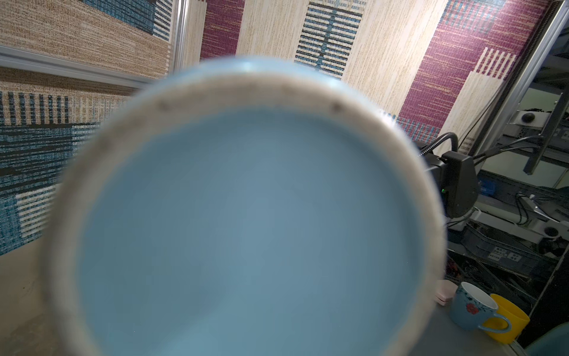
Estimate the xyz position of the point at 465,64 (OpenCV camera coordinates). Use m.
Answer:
(0.552, -0.286, 0.571)

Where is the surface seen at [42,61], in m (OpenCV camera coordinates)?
(-0.428, -0.192, 0.368)

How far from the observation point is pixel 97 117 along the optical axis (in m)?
0.547

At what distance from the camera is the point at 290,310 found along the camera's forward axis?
0.102 m

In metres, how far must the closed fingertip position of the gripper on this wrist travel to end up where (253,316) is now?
0.017

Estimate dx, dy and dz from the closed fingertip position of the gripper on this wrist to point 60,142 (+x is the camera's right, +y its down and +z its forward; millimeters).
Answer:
(-513, -117, 388)

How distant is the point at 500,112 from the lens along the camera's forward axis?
1.858 feet

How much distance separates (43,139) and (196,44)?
0.502 meters

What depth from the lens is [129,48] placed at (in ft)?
1.850

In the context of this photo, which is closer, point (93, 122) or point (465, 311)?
point (93, 122)

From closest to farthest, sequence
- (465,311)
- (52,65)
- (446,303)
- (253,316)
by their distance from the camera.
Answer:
(253,316) < (52,65) < (465,311) < (446,303)

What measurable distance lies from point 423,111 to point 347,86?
244 millimetres

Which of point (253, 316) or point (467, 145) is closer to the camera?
point (253, 316)

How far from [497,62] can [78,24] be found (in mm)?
1070

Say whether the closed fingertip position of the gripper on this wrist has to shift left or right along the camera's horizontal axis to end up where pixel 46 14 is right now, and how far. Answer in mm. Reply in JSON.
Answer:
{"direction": "left", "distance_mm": 446}

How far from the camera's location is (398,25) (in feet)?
1.873

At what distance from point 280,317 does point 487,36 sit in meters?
0.855

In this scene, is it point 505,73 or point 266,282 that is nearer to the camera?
point 266,282

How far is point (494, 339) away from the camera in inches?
22.86

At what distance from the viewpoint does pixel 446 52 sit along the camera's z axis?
1.872 feet

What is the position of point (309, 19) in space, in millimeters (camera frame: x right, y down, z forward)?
(111, -435, 609)

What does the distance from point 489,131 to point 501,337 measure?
1.810ft

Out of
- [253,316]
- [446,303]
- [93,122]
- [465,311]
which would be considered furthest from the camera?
[446,303]

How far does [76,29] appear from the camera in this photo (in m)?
0.441

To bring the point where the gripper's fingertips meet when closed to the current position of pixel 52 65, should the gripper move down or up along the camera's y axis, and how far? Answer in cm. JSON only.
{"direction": "up", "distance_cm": 24.2}

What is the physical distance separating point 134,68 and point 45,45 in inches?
8.16

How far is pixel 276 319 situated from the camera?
71 mm
